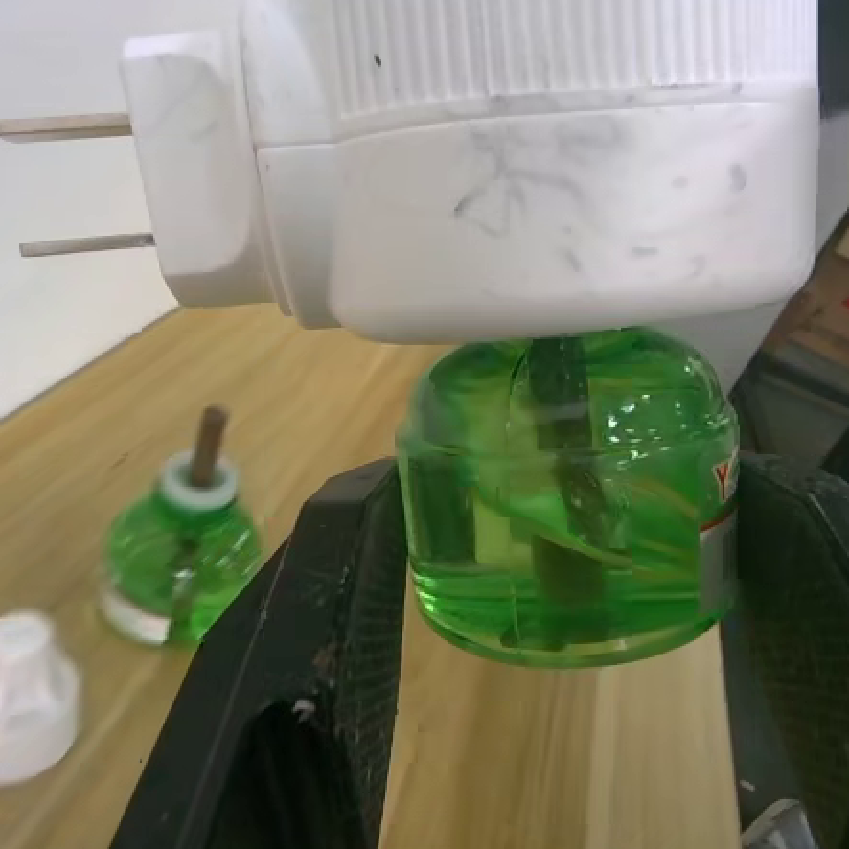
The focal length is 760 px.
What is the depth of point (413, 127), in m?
0.060
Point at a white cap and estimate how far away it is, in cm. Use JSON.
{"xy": [14, 708], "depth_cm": 17.8}
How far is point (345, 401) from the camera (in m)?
0.374
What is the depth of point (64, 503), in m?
0.258
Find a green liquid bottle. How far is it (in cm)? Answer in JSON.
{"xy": [184, 554], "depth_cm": 21.9}
